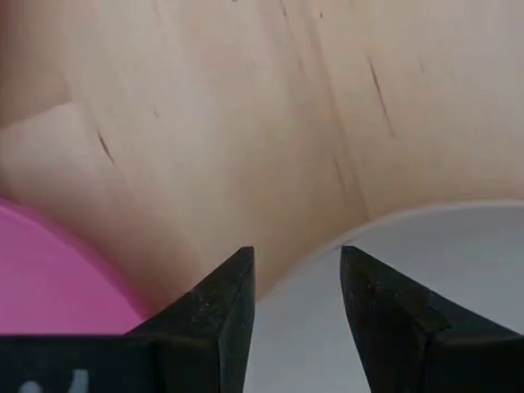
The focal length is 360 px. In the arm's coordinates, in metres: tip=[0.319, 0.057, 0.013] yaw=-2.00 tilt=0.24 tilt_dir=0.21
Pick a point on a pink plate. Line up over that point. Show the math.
Pink plate: at (14, 280)
Spot straight below the gripper: (307, 238)
Offset right in the picture ≈ -0.123 m
Offset up in the picture ≈ -0.023 m
Picture right, in the arm's axes = (cos(yaw), sin(yaw)) = (cos(-2.00), sin(-2.00)) = (-0.416, -0.909)
Picture up, in the arm's axes = (-sin(yaw), cos(yaw)) = (0.909, -0.416)
Move = offset right * picture right + offset up * picture up = -0.123 * (-0.416, -0.909) + (-0.023) * (0.909, -0.416) = (0.030, 0.121) m
Target = tip + move = (0.319, 0.057) + (0.030, 0.121) = (0.349, 0.178) m
Length of the move = sqrt(0.030^2 + 0.121^2) = 0.125 m
Lined up before moving (within 0.02 m)? 0.125 >= 0.02, so no
